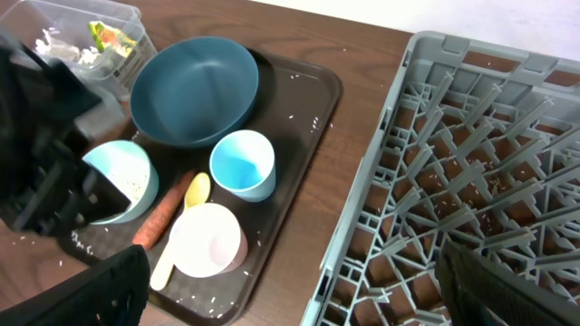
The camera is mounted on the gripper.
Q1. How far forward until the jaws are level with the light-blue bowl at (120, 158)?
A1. 0.323 metres

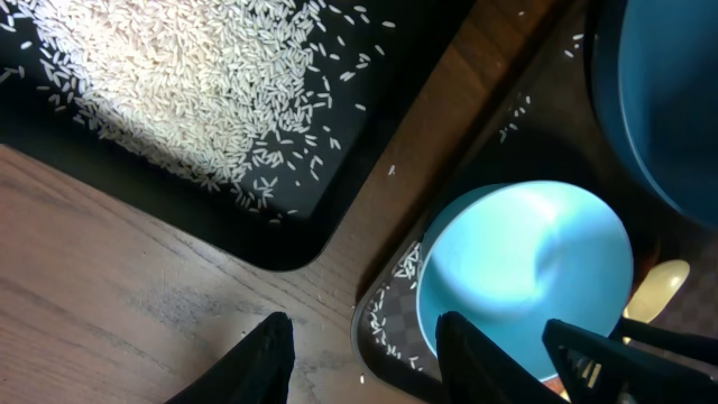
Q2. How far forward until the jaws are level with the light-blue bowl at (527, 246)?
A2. 0.127 metres

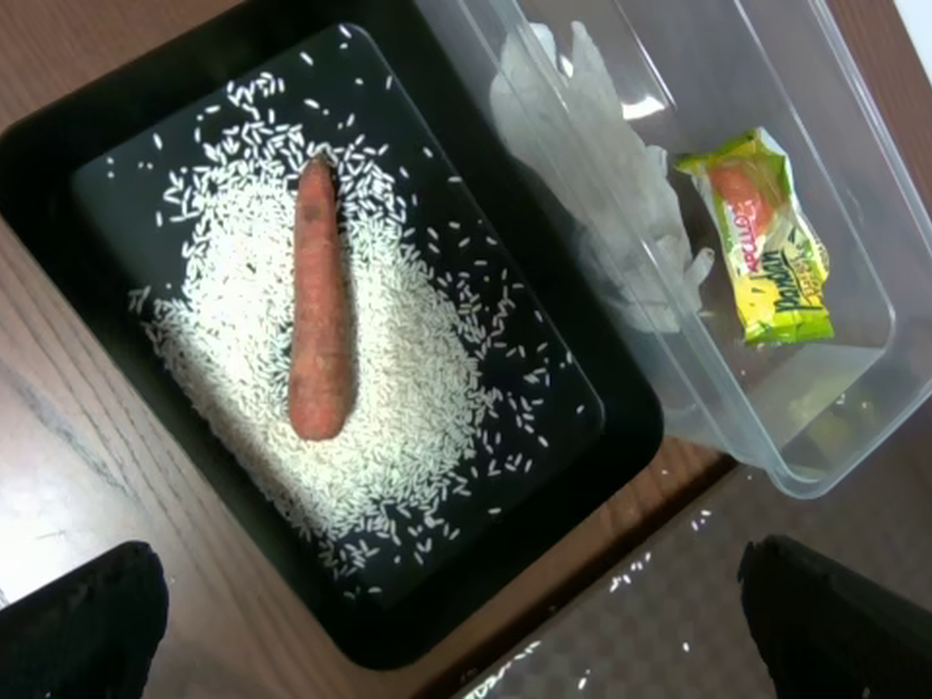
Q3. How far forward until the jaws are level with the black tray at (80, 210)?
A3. 0.198 metres

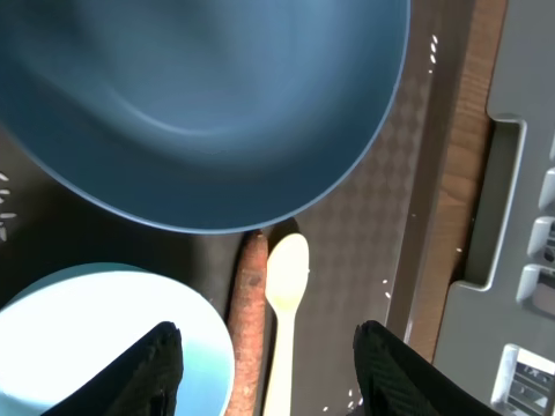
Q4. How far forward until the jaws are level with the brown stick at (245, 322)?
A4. 0.096 metres

